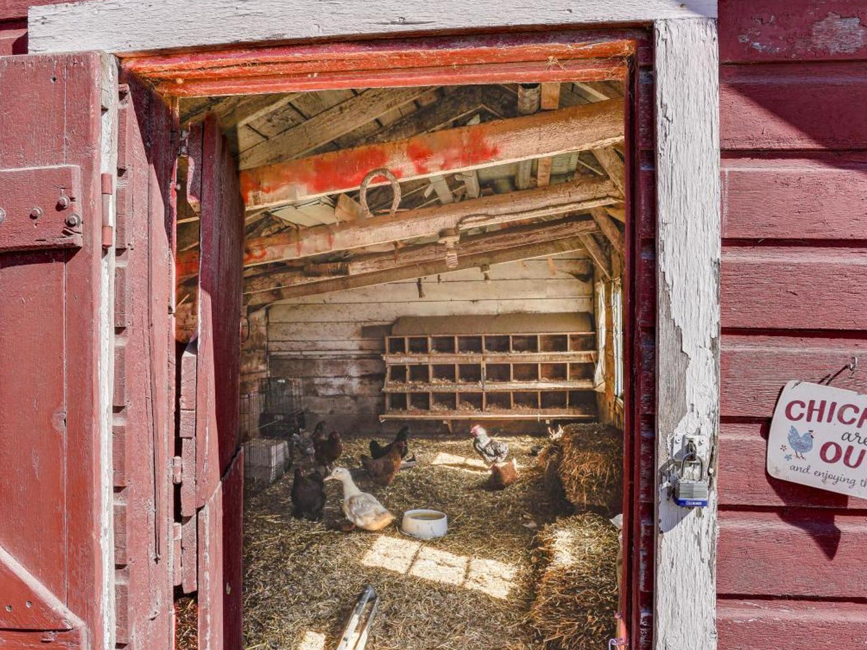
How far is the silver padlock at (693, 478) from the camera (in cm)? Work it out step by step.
Endpoints: (691, 441), (689, 507)
Physical span ≈ 15.5 cm
Span in pixels = sqrt((691 - 689)^2 + (507 - 441)^2) = 66 px
Focal length ≈ 620 px
Distance = focal length * physical span / span in pixels = 620 * 15.5 / 66 = 145.6 cm
